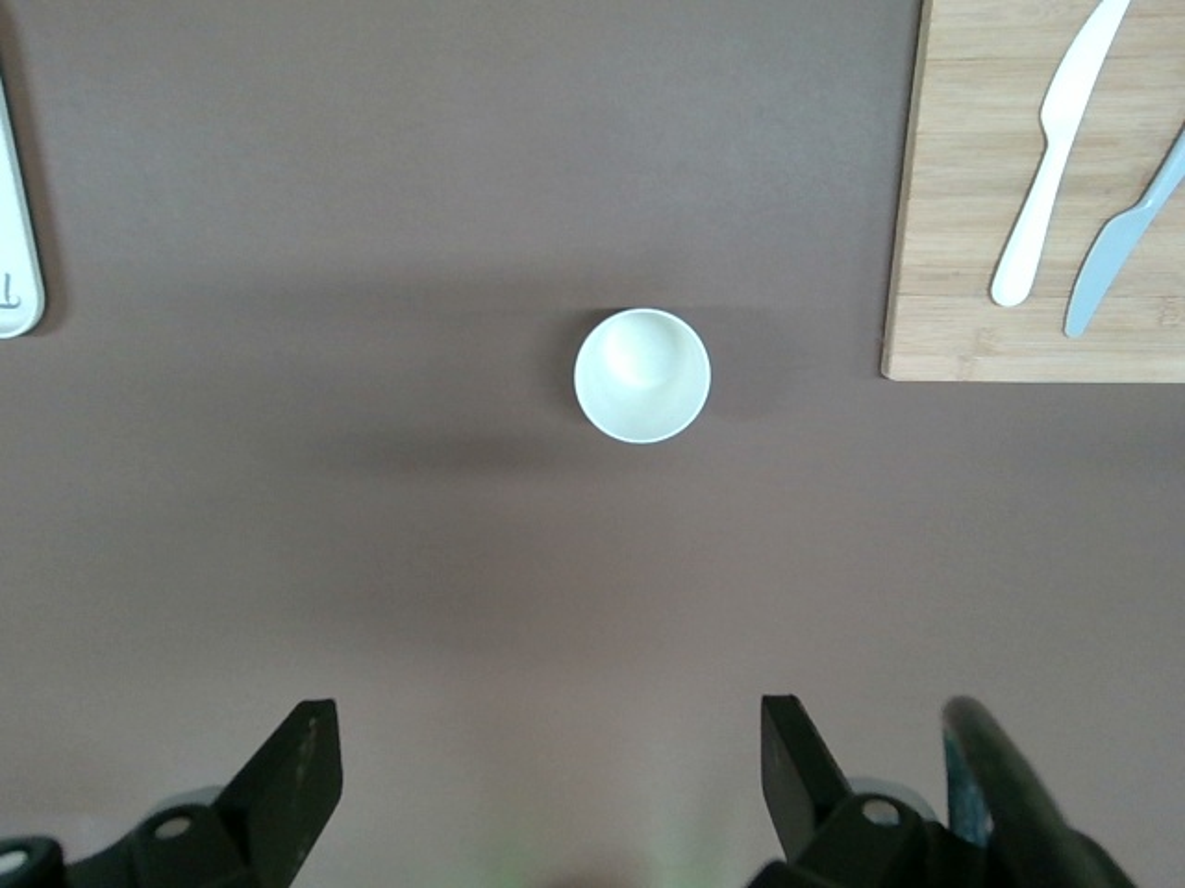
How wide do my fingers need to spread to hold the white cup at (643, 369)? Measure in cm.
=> 7.7 cm
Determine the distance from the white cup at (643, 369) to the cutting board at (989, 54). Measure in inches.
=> 10.5 in
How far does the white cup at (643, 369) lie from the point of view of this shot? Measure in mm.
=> 472 mm
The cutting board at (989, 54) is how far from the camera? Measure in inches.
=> 15.8 in
